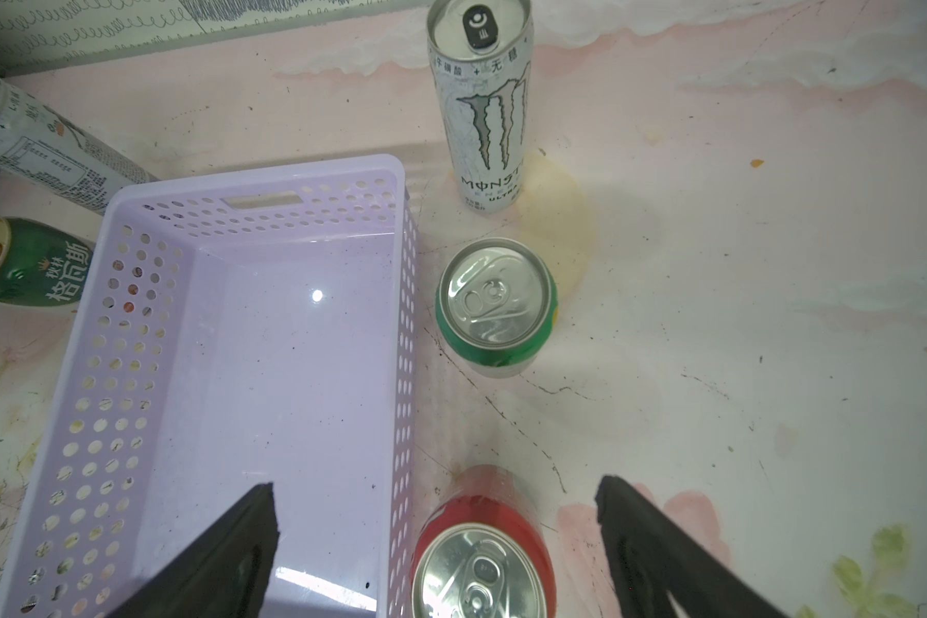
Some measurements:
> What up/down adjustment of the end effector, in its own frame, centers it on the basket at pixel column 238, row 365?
10.2 cm down.
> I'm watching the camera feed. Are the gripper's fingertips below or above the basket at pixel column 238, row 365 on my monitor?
Below.
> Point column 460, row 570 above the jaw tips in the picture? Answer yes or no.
No.
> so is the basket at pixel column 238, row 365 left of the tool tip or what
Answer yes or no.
Yes.
